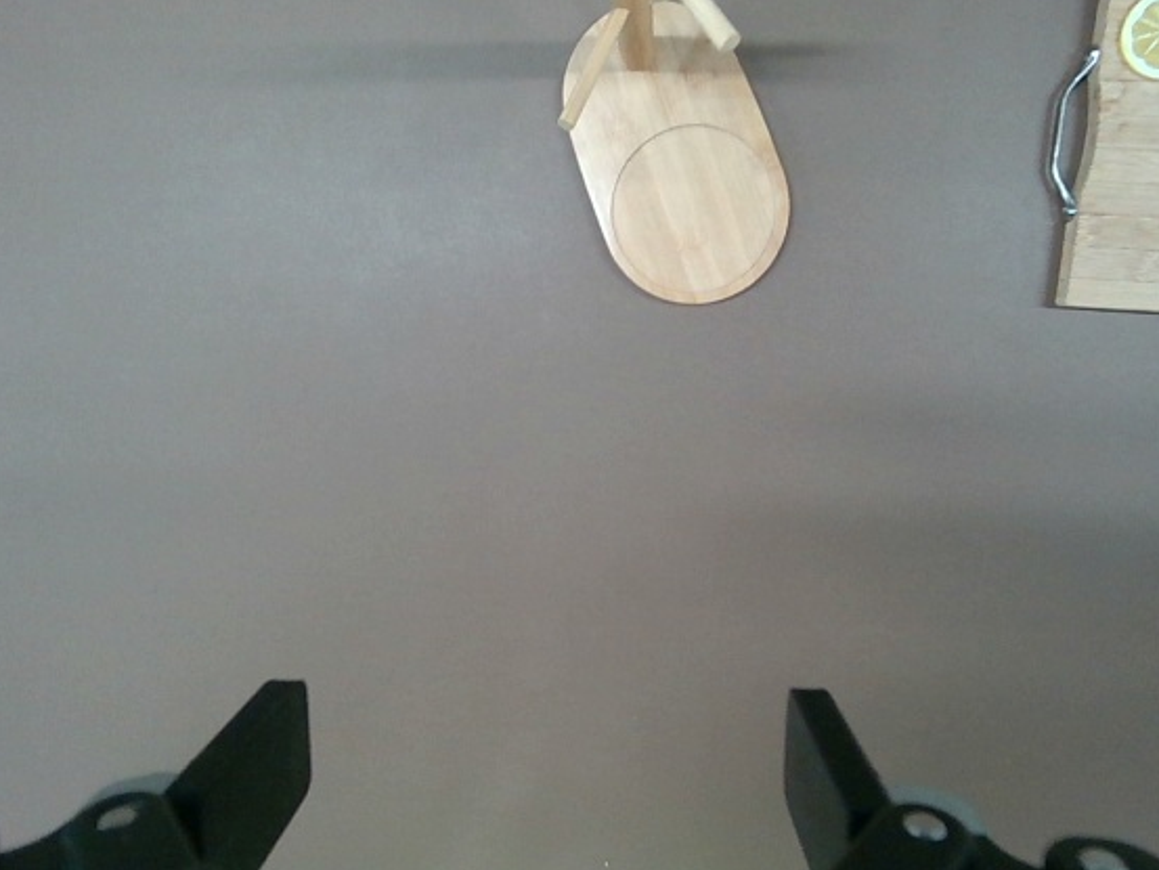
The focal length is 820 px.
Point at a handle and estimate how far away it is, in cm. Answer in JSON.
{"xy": [1092, 55], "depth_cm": 55.5}
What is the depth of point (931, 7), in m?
0.568
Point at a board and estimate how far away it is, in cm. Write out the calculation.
Position in the image: (673, 145)
Edges: (643, 71), (729, 296)
Span in the image = √((729 - 643)² + (296 - 71)²) = 241 px
Real span ≈ 17.2 cm
Distance from the camera = focal length × real span / span in the image = 820 × 17.2 / 241 = 58.5 cm
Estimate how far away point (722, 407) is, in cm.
62.2
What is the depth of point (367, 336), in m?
0.632
